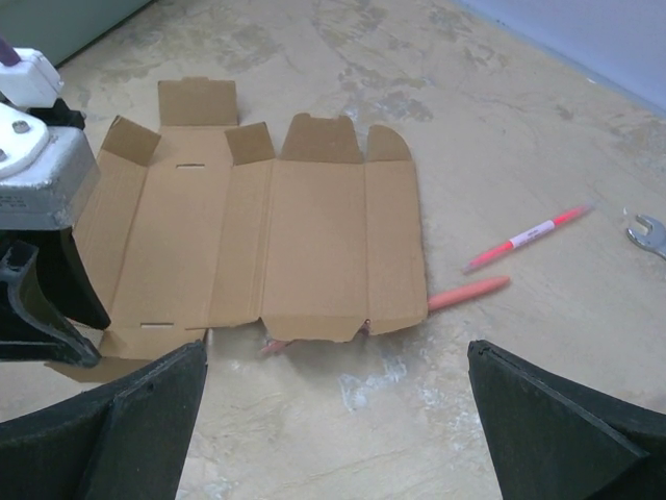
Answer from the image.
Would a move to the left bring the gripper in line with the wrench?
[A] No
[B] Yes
A
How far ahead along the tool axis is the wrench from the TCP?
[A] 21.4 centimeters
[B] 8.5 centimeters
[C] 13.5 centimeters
A
